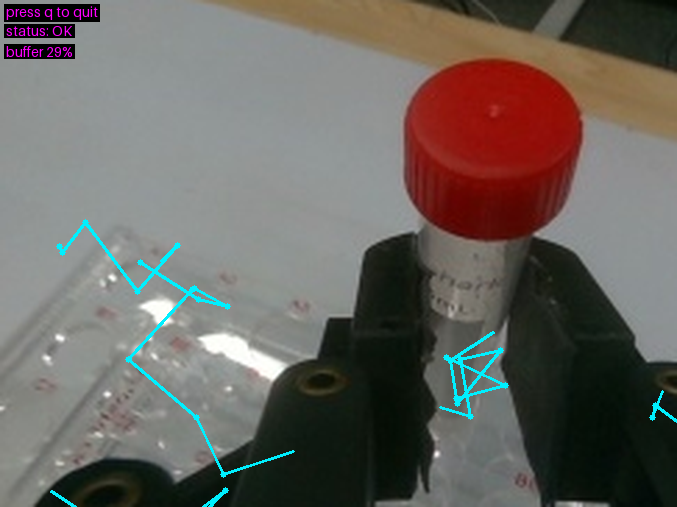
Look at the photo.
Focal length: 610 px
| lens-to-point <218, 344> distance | 0.169 metres |
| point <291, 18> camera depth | 0.437 metres |
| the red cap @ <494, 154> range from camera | 0.066 metres |
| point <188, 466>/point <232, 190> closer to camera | Point <188, 466> |
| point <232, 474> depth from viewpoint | 0.069 metres |
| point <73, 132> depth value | 0.338 metres |
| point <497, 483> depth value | 0.197 metres |
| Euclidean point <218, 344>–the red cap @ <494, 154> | 0.120 metres |
